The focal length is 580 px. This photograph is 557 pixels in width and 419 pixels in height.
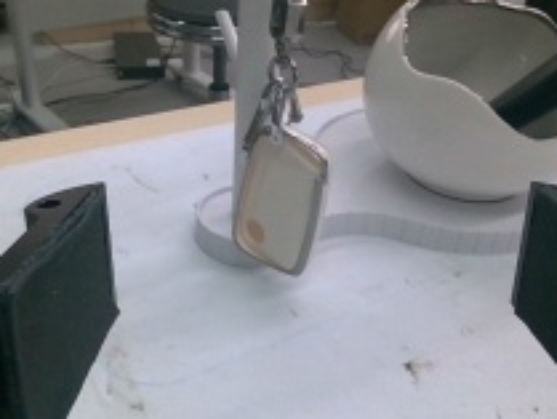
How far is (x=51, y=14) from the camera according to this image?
1.670m

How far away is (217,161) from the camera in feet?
1.260

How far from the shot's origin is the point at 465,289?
29.5cm

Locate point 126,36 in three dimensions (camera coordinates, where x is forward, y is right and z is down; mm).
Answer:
(2300, -608, -693)

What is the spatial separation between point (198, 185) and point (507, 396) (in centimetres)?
20.7

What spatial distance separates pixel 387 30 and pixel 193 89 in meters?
1.763

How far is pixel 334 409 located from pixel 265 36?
16.1 cm

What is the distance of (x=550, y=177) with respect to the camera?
0.314m

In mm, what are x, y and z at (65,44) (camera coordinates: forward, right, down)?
(2310, -860, -666)

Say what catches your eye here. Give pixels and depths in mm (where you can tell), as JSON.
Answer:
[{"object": "key fob", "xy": [281, 204], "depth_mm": 267}, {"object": "white bowl", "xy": [473, 94]}, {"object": "bench", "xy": [339, 414], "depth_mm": 226}, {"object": "white stand", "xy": [265, 54], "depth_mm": 262}]

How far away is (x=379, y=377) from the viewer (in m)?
0.244

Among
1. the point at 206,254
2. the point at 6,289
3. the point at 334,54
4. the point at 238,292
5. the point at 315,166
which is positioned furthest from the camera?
the point at 334,54

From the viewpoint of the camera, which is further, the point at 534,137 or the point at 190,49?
the point at 190,49

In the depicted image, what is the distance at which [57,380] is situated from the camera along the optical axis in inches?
3.11

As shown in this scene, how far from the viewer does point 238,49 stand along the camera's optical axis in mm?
264

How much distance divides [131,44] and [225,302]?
2155 mm

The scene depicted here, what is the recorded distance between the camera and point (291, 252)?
271 millimetres

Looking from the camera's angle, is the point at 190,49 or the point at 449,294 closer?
the point at 449,294
